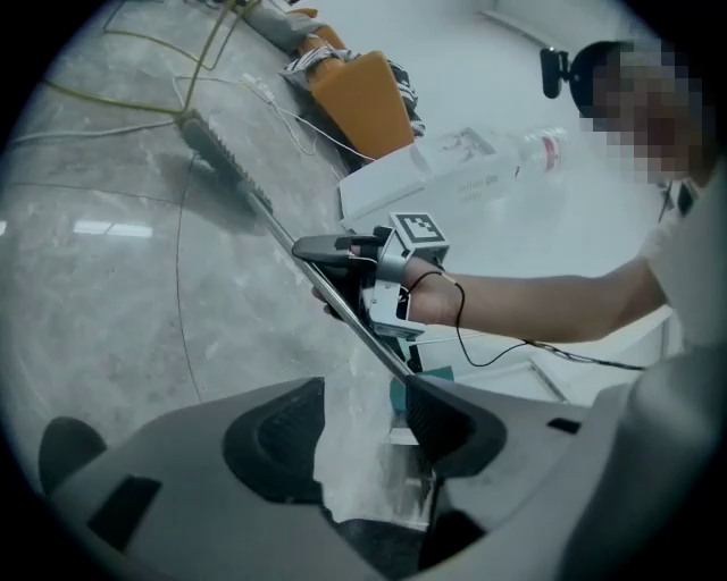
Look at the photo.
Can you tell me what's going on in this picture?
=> A person wearing a device on their hand holds a long-handled brush over a shiny grey floor, with assorted items in the background.
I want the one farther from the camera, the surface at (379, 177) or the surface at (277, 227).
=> surface at (379, 177)
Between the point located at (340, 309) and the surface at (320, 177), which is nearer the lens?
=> point located at (340, 309)
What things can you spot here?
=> A brush, a person, a hand-worn device, cables, a clear plastic bottle, an orange object and a gripper
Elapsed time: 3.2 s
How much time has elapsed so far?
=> 3.2 s
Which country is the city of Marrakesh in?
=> Marrakesh is in Morocco.
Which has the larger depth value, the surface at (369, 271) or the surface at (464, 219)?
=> surface at (464, 219)
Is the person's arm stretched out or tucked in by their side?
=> Stretched out
